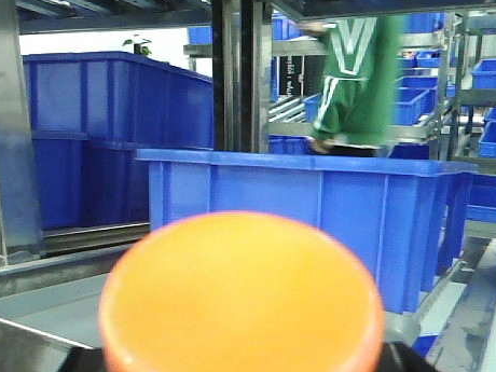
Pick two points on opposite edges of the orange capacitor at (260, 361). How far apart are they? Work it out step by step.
Physical span ≈ 4.1 cm
Edge pixels: (106, 361), (377, 361)
Span in the image = 377 − 106 = 271 px
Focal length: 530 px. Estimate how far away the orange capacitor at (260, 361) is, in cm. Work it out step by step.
Distance = focal length × physical span ÷ span in the image = 530 × 4.1 ÷ 271 = 8.0 cm
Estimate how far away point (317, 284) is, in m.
0.087
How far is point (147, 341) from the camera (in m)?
0.079
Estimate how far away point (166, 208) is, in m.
0.649
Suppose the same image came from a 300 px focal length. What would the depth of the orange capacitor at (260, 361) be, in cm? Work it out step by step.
Distance = focal length × physical span ÷ span in the image = 300 × 4.1 ÷ 271 = 4.5 cm
